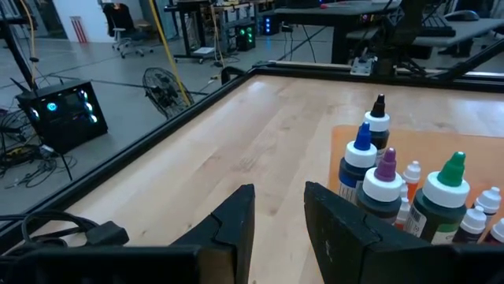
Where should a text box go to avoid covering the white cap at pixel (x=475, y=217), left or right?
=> left
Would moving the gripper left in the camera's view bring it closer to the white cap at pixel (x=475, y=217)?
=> no
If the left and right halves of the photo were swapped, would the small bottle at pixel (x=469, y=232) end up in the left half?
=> yes
